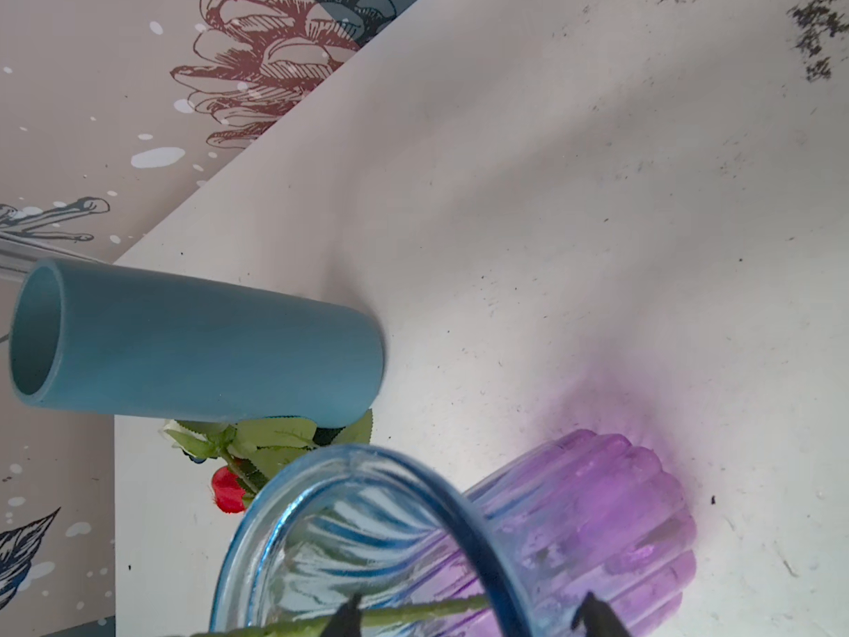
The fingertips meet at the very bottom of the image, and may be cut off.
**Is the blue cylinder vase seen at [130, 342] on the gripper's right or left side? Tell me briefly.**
left

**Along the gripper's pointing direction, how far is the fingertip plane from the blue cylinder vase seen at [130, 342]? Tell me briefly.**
15.8 centimeters or so.

